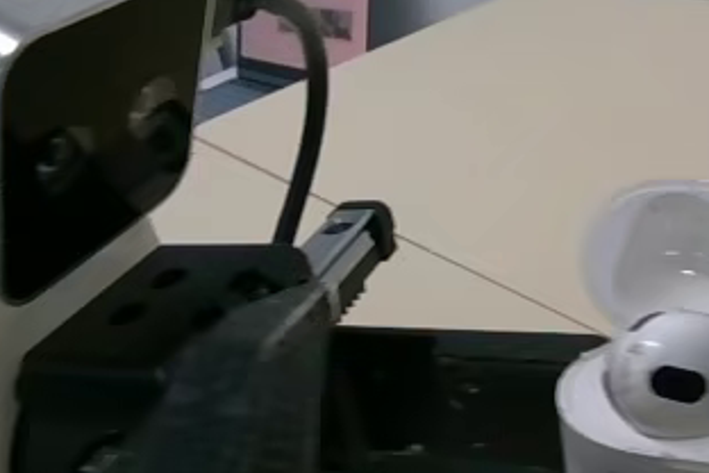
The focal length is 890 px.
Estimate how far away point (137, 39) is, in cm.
11.6
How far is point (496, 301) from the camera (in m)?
0.42
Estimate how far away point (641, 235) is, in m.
0.11
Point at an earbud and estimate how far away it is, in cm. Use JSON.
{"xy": [680, 376], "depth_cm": 10.3}
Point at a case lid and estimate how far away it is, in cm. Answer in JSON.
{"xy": [671, 244], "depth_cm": 11.4}
